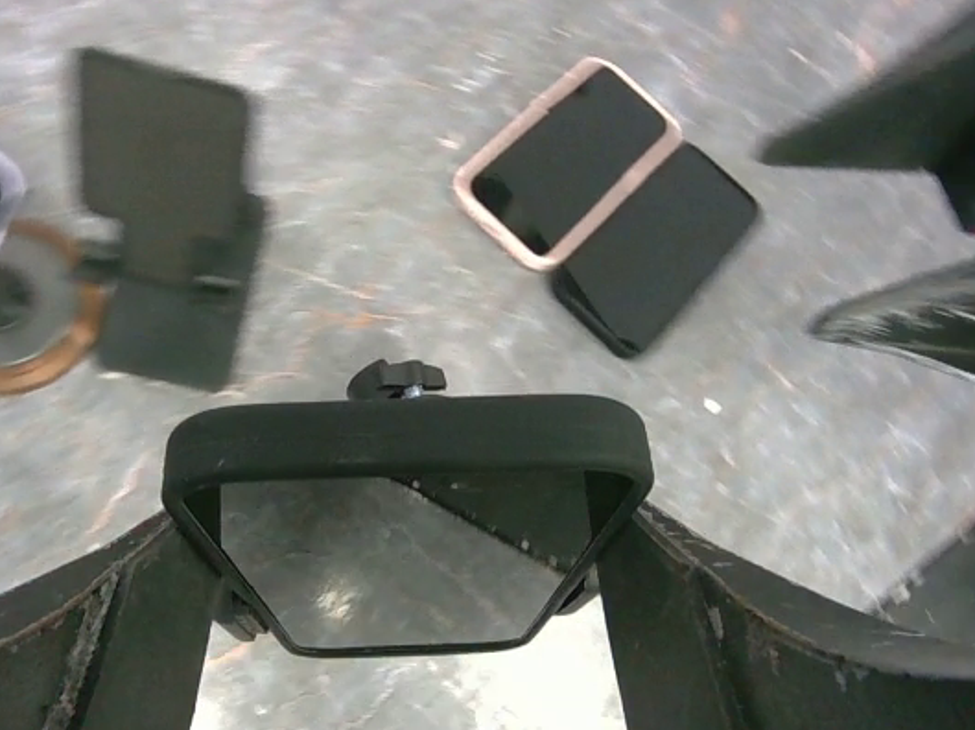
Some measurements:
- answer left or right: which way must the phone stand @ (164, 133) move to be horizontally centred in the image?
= right
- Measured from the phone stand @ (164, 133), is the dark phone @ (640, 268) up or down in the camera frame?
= down
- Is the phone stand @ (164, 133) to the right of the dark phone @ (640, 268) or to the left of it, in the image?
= left
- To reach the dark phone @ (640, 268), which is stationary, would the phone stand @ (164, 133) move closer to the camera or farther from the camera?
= farther
